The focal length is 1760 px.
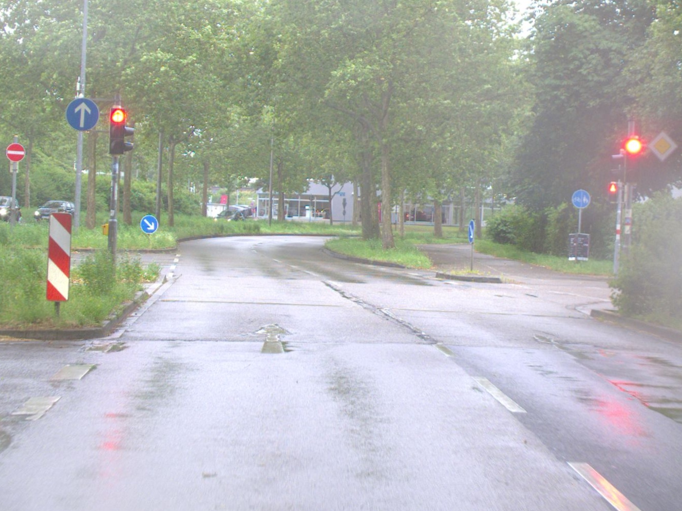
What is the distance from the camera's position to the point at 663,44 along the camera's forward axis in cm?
6528

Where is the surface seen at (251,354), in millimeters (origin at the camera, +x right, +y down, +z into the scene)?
(-931, 1025, 18447)

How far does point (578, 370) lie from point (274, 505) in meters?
8.87

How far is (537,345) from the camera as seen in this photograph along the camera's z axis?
20.7 m

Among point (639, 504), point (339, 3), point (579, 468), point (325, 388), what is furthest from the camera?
point (339, 3)

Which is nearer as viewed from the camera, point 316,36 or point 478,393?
point 478,393

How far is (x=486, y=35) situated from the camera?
68338 mm

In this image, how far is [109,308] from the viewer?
2087 centimetres

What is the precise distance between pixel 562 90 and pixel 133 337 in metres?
47.7

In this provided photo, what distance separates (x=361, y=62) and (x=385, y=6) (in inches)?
82.5

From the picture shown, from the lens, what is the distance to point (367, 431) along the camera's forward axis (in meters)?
12.3

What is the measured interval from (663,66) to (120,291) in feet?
138

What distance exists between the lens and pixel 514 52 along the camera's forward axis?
224 ft

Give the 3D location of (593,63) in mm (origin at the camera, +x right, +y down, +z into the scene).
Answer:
(9825, -7440, 68224)

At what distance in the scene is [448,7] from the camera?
6194 cm

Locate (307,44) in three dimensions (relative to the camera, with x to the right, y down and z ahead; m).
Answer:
(-1.19, -7.44, 62.51)

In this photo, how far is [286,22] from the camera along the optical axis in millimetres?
67759

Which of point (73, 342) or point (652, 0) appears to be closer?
point (73, 342)

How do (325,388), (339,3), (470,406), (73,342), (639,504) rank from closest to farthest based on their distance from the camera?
(639,504)
(470,406)
(325,388)
(73,342)
(339,3)

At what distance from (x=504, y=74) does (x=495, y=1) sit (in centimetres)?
281

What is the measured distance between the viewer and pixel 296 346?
63.4ft

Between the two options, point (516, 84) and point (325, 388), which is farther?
point (516, 84)

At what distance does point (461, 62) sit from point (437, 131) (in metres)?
7.97
